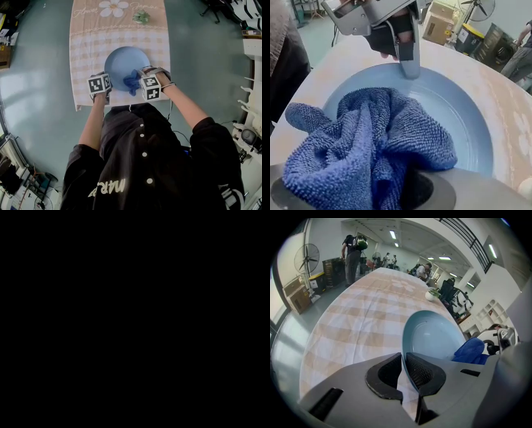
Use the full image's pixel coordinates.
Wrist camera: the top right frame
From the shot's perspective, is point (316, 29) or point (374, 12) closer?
point (374, 12)

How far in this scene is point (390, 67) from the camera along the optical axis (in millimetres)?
192

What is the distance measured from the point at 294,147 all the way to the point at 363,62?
8.26 inches

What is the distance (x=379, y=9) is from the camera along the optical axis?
0.323 ft

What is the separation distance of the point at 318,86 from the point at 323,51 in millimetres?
1797

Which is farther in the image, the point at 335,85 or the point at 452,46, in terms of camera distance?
the point at 452,46

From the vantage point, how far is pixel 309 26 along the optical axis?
169.0cm

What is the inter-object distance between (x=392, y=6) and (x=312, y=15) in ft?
11.95

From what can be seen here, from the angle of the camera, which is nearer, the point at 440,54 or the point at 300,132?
the point at 300,132

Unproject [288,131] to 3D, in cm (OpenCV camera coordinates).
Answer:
(-16.1, 4.3, 10.6)

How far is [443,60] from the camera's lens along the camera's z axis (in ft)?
1.04

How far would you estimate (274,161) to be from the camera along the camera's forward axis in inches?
3.11

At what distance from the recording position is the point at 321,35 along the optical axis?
1573mm

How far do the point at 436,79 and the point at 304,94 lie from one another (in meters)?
0.24

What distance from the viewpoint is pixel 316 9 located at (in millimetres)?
1762

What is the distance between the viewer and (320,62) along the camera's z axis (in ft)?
0.62

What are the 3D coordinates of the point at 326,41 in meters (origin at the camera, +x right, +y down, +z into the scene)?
(-1.268, -1.190, 1.517)
